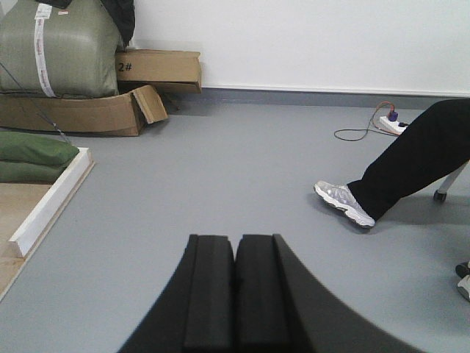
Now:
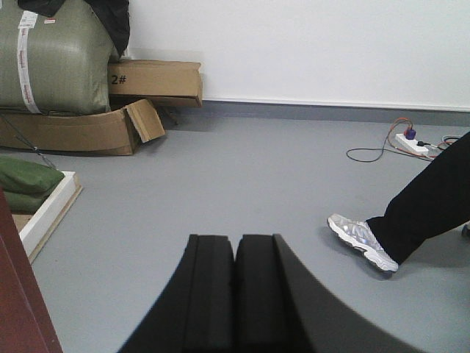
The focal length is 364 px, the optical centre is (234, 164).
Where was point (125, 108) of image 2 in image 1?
[132, 92]
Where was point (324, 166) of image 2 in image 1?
[314, 144]
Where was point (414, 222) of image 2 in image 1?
[388, 183]
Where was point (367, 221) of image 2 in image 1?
[348, 185]
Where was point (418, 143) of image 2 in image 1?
[399, 124]
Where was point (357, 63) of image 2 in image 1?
[344, 52]
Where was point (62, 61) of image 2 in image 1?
[75, 48]
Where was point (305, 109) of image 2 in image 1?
[297, 95]
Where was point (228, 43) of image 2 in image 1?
[225, 33]
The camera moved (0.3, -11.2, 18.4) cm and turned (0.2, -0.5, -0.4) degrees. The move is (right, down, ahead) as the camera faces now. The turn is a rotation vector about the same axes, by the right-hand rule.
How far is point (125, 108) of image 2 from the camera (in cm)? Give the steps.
Same point in image 1: (132, 92)
Lens distortion: small
With the camera's turn undone = (132, 92) rotated by (-0.2, 0.5, 0.4) degrees = (136, 93)
Disparity in y = 93 - 108 = -15 px
Pixels from centre = 93 - 164 = -71 px
Depth = (focal length * move down - pixels from centre * move ahead) / disparity = (364 * (-11.2) - (-71) * 18.4) / (-15) = (-4076.8 - (-1306.4)) / (-15) = -2770.4 / (-15) = 184.7 cm
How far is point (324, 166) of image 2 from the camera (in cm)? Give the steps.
Same point in image 1: (314, 144)
Lens distortion: small
With the camera's turn undone = (314, 144) rotated by (-0.2, 0.5, 0.4) degrees = (317, 146)
Disparity in y = 146 - 166 = -20 px
Pixels from centre = 146 - 164 = -18 px
Depth = (focal length * move down - pixels from centre * move ahead) / disparity = (364 * (-11.2) - (-18) * 18.4) / (-20) = (-4076.8 - (-331.2)) / (-20) = -3745.6 / (-20) = 187.3 cm
